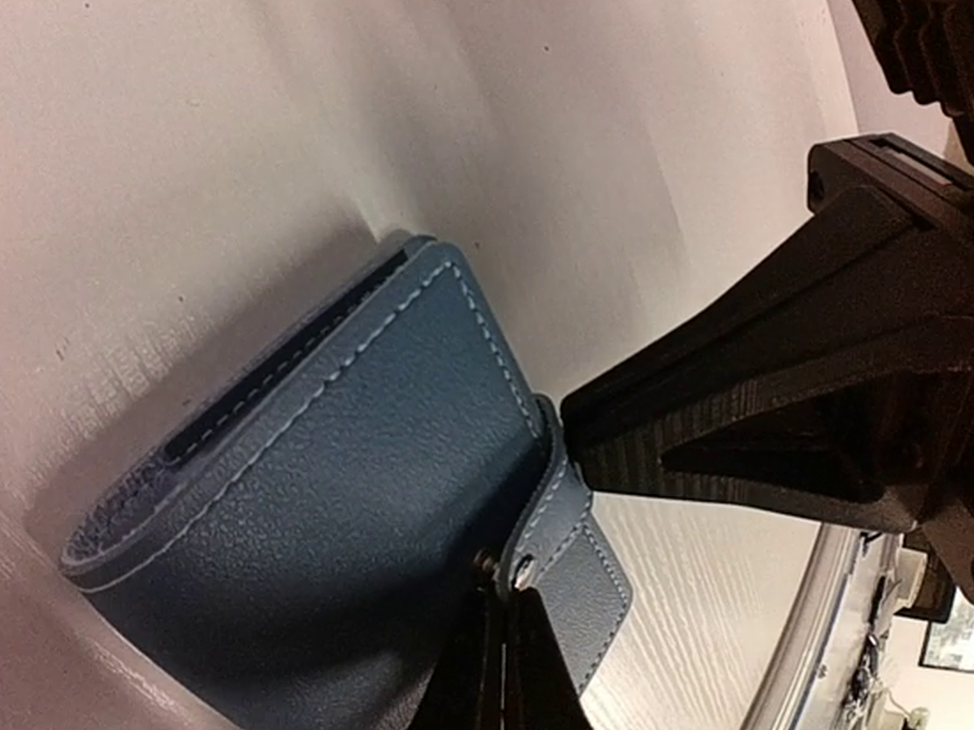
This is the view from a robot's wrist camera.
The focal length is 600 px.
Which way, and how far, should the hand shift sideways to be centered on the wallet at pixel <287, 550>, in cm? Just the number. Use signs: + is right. -2.7
